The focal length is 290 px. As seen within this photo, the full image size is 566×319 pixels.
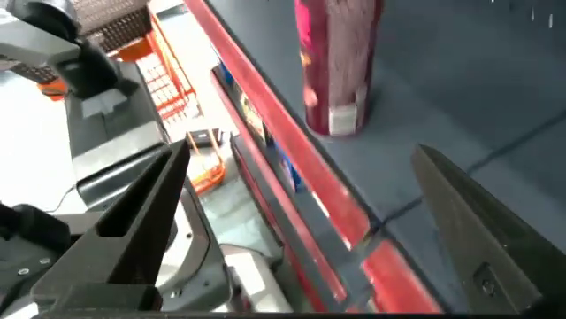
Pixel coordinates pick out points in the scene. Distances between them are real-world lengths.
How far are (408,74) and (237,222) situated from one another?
3.757 ft

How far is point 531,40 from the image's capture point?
0.34 metres

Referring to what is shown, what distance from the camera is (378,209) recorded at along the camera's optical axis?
0.26m

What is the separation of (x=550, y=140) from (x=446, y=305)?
0.622 feet

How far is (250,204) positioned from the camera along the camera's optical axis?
1381mm

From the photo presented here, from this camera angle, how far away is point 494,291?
0.07m

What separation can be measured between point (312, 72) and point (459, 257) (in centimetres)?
18.4

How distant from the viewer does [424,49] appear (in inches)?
13.96

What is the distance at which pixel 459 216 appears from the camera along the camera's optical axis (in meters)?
0.09

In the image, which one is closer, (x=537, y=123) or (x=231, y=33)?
(x=537, y=123)

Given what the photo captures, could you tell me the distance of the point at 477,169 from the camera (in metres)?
0.26

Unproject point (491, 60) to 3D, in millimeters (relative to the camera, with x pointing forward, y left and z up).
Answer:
(333, -241, 110)

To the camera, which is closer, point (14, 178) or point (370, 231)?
point (370, 231)

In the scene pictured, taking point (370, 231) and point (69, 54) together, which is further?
point (69, 54)

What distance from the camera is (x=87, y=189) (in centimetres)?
40.9

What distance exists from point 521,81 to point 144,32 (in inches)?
28.08

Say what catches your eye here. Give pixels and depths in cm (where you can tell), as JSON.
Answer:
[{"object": "orange cart", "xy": [168, 80]}, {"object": "chips can", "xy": [340, 61], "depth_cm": 22.3}]

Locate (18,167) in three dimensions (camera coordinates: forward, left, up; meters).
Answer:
(1.566, 1.437, -0.062)
